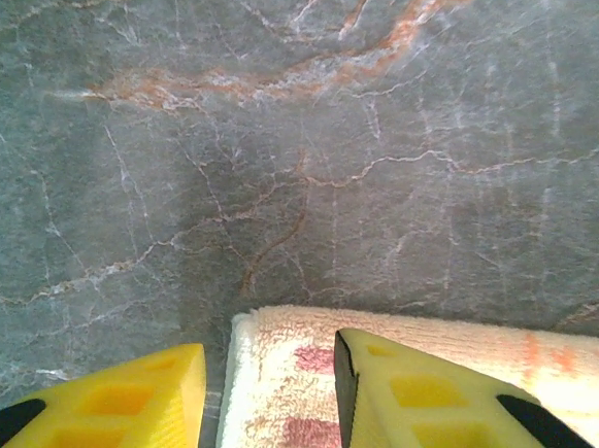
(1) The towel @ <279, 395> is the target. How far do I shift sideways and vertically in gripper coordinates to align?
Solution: 0.3 cm right / 3.1 cm down.
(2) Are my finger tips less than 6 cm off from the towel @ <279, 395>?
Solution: Yes.
